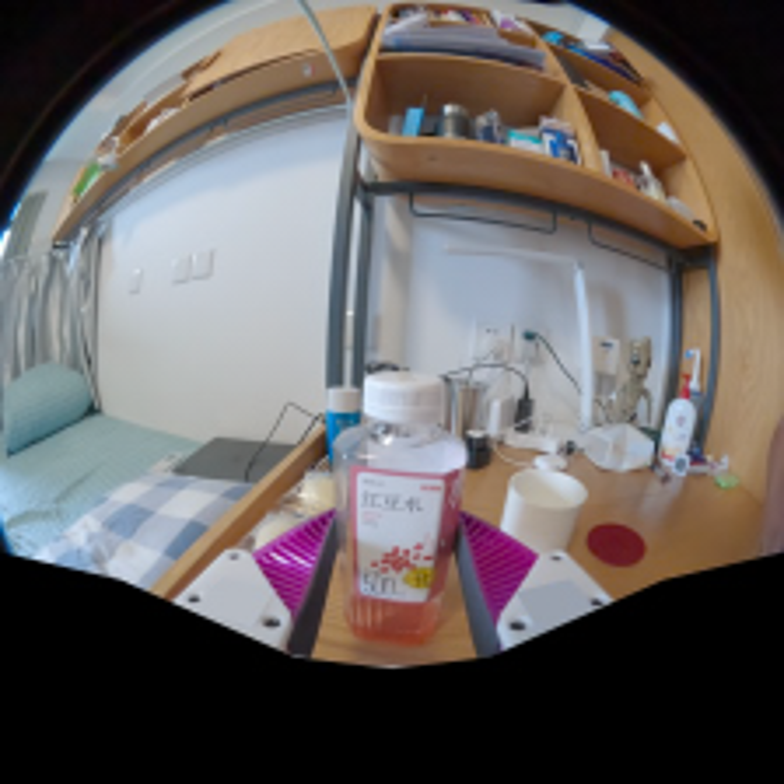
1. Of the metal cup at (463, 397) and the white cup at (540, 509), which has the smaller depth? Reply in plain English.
The nearer one is the white cup.
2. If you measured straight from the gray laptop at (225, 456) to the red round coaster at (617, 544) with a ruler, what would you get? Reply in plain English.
I get 75.3 centimeters.
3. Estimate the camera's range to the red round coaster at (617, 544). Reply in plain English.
The red round coaster at (617, 544) sits about 24.3 centimeters away.
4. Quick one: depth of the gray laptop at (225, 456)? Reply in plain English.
Estimated at 62.5 centimeters.
